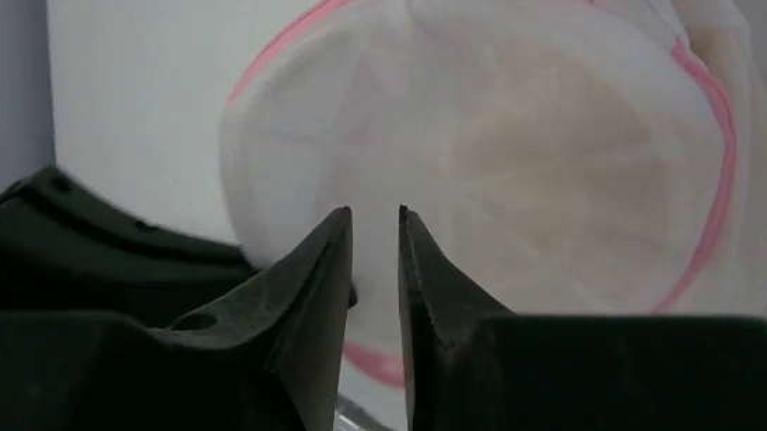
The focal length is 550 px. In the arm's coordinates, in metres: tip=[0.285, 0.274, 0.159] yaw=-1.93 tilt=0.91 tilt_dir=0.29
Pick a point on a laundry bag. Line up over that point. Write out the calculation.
Laundry bag: at (491, 69)
Where the gripper would land: (466, 186)
Gap right in the image ≈ 0.012 m
Gap up in the image ≈ 0.040 m
Image right, in the arm's axes = (cos(yaw), sin(yaw)) = (cos(-1.93), sin(-1.93)) = (-0.352, -0.936)
Image up, in the arm's axes = (-sin(yaw), cos(yaw)) = (0.936, -0.352)
Move = gap right · image right + gap up · image up = 0.012 · (-0.352, -0.936) + 0.040 · (0.936, -0.352) = (0.033, -0.025) m
Goal = tip + move = (0.285, 0.274) + (0.033, -0.025) = (0.318, 0.249) m
Length of the move = √(0.033² + (-0.025)²) = 0.041 m
Lined up already (within 0.02 m)? 0.041 ≥ 0.02, so no
